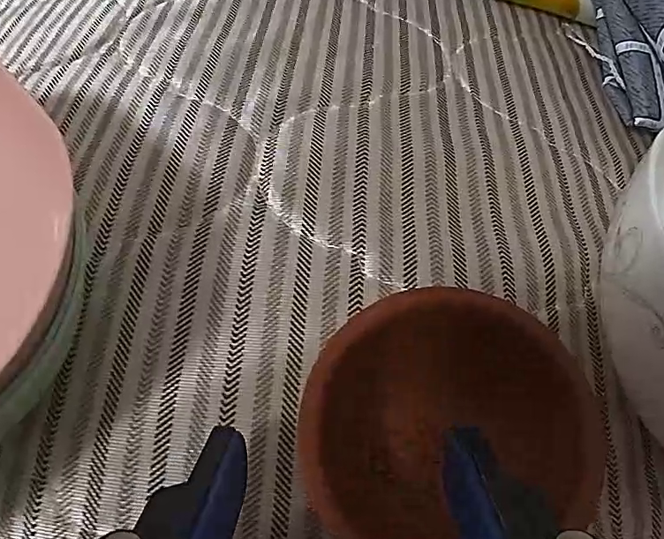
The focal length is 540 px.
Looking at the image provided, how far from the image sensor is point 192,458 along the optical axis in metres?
0.13

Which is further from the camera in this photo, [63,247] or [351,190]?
[351,190]

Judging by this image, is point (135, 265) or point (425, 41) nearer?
point (135, 265)

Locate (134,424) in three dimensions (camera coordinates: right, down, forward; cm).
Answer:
(-5.1, 3.9, 12.9)

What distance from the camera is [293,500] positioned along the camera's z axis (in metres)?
0.12

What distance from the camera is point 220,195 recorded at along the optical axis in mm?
171

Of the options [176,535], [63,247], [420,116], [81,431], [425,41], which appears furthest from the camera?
[425,41]

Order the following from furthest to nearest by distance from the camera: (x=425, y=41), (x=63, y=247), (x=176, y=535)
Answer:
(x=425, y=41) → (x=63, y=247) → (x=176, y=535)

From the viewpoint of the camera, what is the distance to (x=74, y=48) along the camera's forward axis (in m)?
0.21

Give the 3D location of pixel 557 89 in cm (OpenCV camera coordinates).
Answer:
(10.6, -8.7, 23.2)

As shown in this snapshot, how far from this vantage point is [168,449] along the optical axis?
12.8 cm

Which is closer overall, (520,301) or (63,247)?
(63,247)

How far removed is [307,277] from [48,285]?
78 millimetres

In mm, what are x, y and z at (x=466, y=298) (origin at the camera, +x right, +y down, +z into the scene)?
(32, 7, 128)

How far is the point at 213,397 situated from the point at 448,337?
0.06m

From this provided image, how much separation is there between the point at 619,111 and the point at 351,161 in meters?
0.14

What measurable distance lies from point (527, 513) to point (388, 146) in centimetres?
14.2

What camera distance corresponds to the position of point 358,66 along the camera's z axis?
21.7 cm

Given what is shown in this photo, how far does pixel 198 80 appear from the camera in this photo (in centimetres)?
20.1

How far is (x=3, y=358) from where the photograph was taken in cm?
9.2

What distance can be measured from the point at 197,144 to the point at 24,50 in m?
0.11

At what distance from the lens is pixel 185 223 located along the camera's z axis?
165mm

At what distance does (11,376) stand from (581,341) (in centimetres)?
15.9
